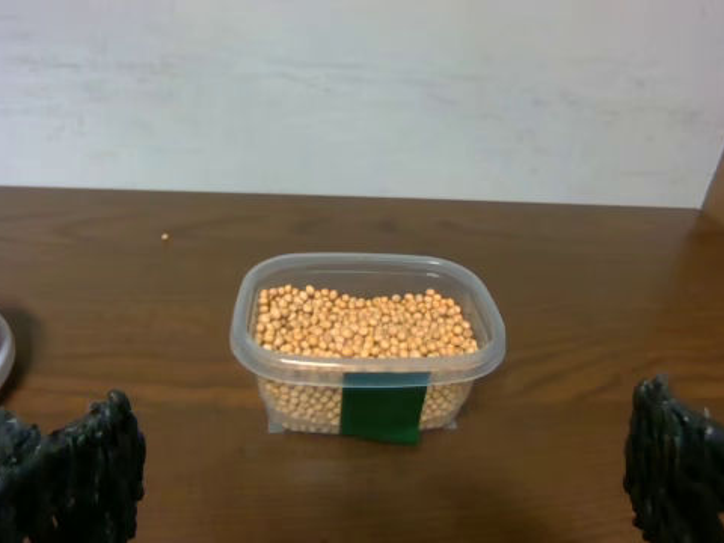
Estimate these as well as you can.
Where along the depth axis is point (38, 147), counting from the camera? [m]
=> 0.555
Is it more than 1.2 meters from the camera to point (468, 35)?
=> no
In this picture, how far from the camera is point (712, 59)? [m]
=> 0.565
